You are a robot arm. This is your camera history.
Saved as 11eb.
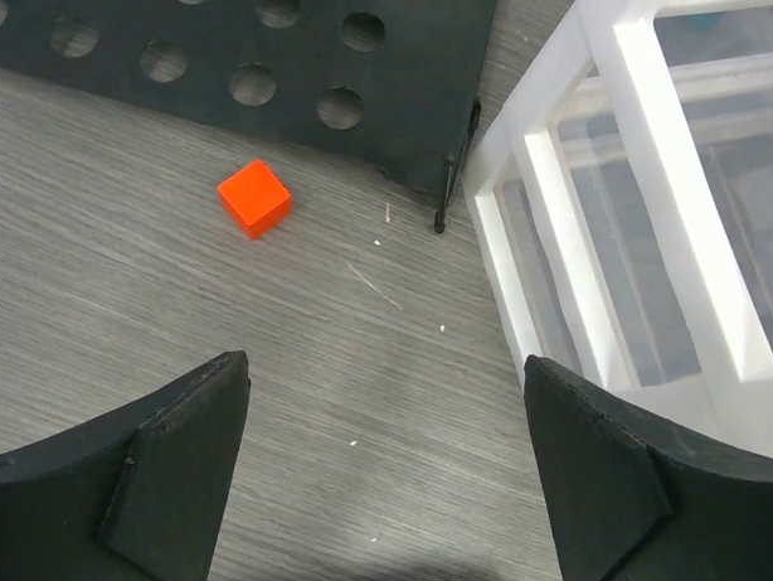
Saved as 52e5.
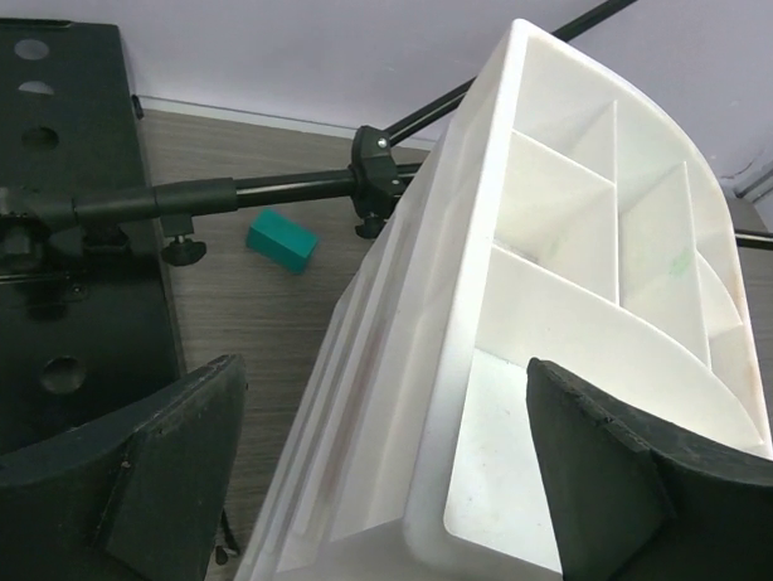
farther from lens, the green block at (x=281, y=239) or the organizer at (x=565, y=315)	The green block
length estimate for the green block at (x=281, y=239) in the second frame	5.2 centimeters
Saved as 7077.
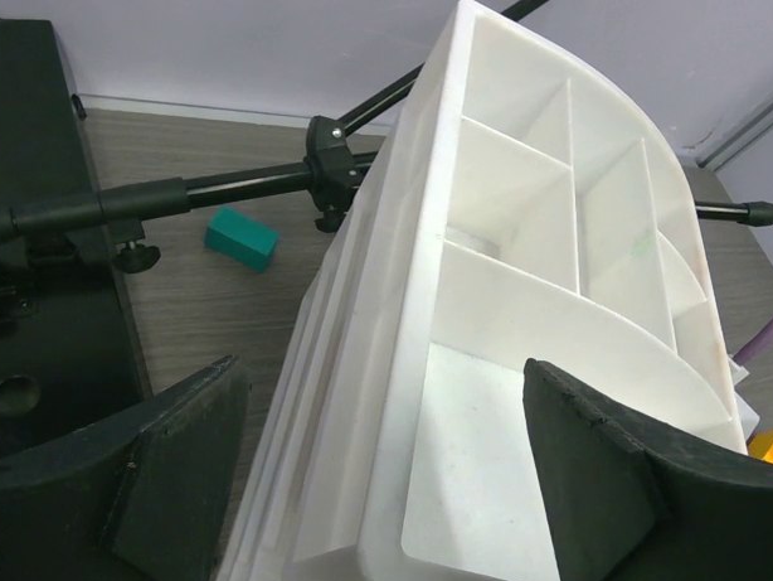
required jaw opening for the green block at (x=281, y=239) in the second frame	3.5 centimeters
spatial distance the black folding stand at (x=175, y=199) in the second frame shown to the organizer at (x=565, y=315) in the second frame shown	24.3 centimeters
